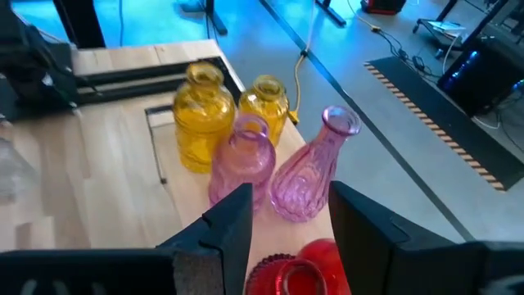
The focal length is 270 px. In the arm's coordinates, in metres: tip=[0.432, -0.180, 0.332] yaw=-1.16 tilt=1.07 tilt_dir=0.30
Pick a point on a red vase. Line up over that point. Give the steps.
Red vase: pixel (319, 251)
Where the gripper would land: (252, 269)
Error right in the picture ≈ 0.068 m
Error up in the picture ≈ 0.030 m
Picture right, in the arm's axes = (cos(yaw), sin(yaw)) = (cos(-1.16), sin(-1.16)) = (0.399, -0.917)
Picture up, in the arm's axes = (-sin(yaw), cos(yaw)) = (0.917, 0.399)
Move = error right · picture right + error up · picture up = 0.068 · (0.399, -0.917) + 0.030 · (0.917, 0.399) = (0.055, -0.050) m
Target = tip + move = (0.432, -0.180) + (0.055, -0.050) = (0.487, -0.230) m
Distance to move = √(0.055² + (-0.050)²) = 0.074 m
Lined up already (within 0.02 m)? 0.074 ≥ 0.02, so no
